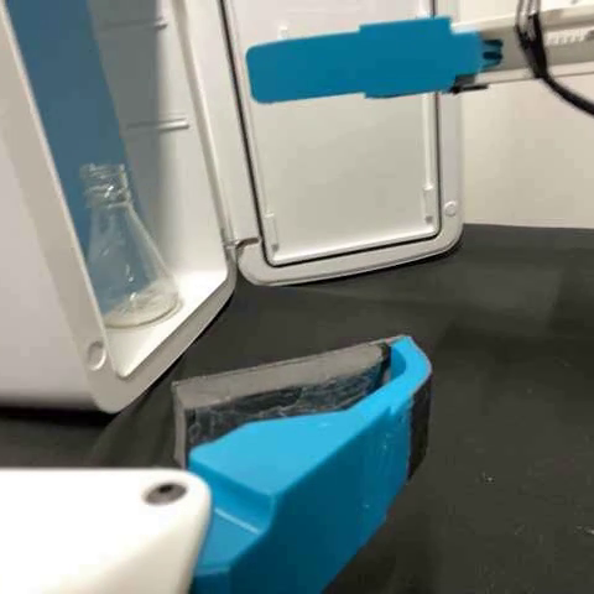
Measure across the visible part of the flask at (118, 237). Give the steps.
Physical span ≈ 14.5 cm
Edge pixels: (95, 163), (145, 323)
Span in the image = √((145 - 95)² + (323 - 163)²) = 168 px
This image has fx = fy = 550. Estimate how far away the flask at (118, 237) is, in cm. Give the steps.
Depth = focal length · physical span / span in the image = 550 · 14.5 / 168 = 47.5 cm
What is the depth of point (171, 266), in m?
0.603
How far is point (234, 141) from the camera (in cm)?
55.3
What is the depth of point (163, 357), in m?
0.465
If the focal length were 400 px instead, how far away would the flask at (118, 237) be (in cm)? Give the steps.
Depth = focal length · physical span / span in the image = 400 · 14.5 / 168 = 34.5 cm
